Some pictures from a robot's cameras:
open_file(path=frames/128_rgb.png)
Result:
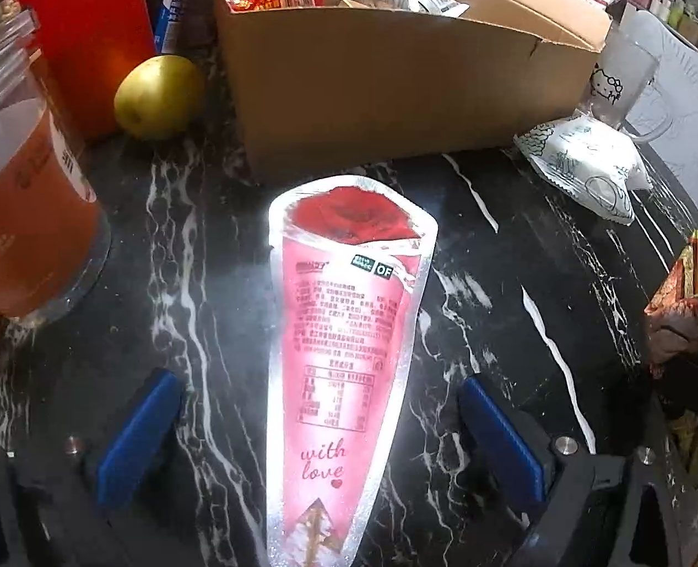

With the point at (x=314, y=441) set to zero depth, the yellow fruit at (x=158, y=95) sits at 37 millimetres.
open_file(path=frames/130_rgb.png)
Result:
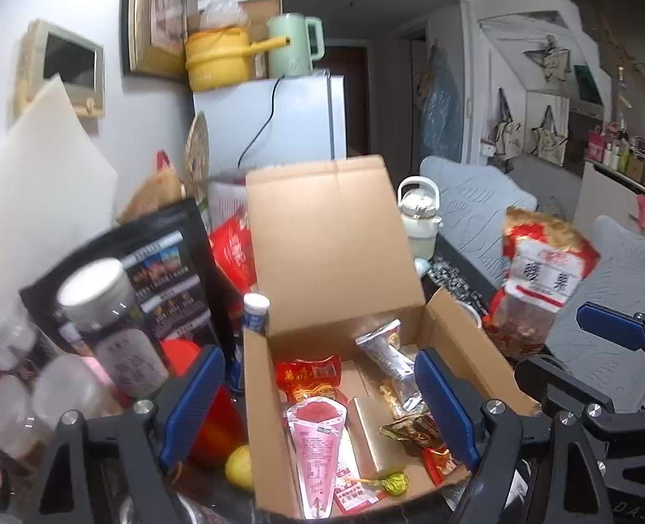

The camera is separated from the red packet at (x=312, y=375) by 343 millimetres.
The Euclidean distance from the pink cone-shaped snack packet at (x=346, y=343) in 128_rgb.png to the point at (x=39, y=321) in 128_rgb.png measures 139 millimetres.
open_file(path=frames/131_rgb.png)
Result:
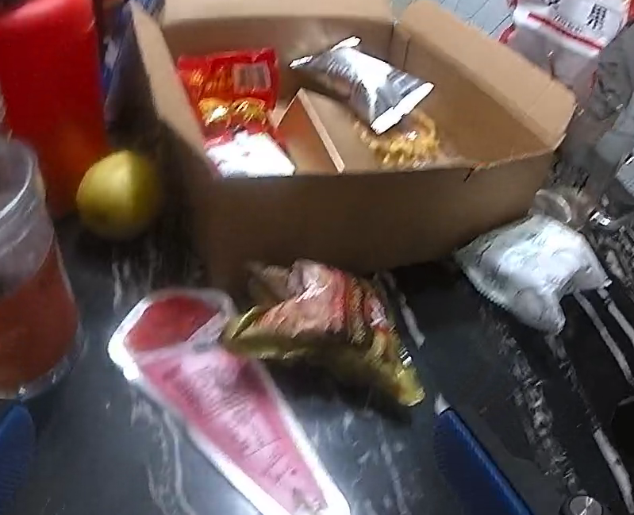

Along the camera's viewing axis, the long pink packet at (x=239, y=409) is 220 millimetres out.
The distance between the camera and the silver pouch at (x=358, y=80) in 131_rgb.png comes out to 381 millimetres.
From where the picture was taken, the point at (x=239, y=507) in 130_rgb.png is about 222 millimetres away.
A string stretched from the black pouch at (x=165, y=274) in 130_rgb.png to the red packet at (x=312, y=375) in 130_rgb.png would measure 218 millimetres.
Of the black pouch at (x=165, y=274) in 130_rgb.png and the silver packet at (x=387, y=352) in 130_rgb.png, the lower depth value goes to the black pouch.
